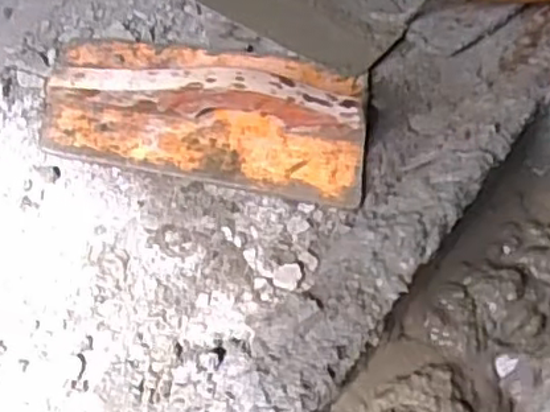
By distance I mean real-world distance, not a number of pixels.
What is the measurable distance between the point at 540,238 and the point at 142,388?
32.0 centimetres

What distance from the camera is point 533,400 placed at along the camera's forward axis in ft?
1.387

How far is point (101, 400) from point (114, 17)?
14.87 inches

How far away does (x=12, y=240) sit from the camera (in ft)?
2.066

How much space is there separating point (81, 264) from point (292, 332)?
0.707 feet

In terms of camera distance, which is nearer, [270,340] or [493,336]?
[270,340]

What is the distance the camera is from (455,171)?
543 mm

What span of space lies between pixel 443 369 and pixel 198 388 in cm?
17.3

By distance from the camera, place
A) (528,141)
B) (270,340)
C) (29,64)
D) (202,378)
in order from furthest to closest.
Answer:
(29,64) > (528,141) > (202,378) > (270,340)

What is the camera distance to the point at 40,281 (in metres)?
0.609

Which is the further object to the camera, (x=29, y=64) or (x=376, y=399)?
(x=29, y=64)

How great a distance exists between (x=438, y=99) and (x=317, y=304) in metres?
0.314

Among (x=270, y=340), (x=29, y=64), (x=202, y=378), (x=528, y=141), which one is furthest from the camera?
(x=29, y=64)

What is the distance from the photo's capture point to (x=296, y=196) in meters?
0.649

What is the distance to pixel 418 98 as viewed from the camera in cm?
72.4

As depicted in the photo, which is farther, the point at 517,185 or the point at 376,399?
the point at 517,185

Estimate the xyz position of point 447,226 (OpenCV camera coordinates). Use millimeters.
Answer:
(113, 13, 517)

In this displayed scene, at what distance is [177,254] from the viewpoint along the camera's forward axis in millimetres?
630

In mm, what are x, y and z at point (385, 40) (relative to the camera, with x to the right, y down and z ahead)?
(103, -155, 737)

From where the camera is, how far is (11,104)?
0.695m

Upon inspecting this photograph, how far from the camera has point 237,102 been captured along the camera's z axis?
2.104ft

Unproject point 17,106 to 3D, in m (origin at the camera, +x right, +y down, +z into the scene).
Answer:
(-0.230, -0.089, 0.694)

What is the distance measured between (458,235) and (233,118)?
212 mm
